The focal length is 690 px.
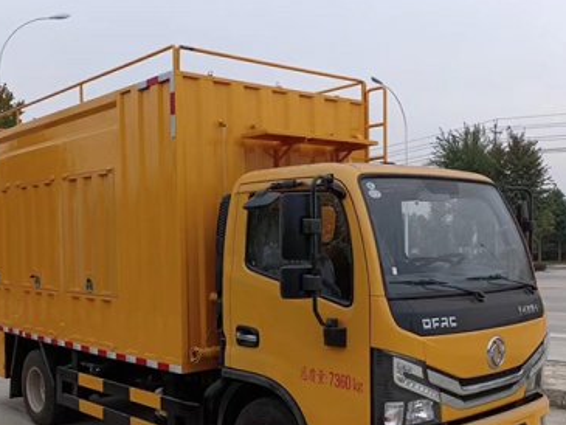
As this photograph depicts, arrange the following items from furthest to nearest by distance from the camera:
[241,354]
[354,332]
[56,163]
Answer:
[56,163] → [241,354] → [354,332]

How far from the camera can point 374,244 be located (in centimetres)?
409

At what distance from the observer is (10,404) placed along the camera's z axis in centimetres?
833

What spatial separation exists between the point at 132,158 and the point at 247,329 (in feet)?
5.84

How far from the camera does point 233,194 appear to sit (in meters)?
4.93

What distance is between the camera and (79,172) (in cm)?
622

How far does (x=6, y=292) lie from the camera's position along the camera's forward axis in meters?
7.60

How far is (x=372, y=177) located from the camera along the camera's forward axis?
4.41 metres

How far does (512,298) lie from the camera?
457cm

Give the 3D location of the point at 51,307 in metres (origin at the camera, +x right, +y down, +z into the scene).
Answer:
(-2.29, 0.94, 6.68)

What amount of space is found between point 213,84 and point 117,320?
210 cm

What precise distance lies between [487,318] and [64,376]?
4283 mm

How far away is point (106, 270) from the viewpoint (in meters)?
5.87

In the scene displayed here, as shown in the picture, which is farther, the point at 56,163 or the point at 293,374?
the point at 56,163

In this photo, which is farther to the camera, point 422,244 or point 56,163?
point 56,163

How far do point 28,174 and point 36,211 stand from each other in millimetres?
429

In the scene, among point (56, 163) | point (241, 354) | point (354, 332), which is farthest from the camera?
point (56, 163)

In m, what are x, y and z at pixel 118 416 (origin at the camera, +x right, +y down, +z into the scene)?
(-1.46, 1.81, 5.96)

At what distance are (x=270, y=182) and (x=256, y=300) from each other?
79cm

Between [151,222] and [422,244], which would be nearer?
[422,244]

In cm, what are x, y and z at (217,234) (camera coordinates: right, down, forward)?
(-48, 16, 504)

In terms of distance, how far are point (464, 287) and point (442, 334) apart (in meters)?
0.45

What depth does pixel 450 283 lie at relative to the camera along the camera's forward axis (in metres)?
4.30
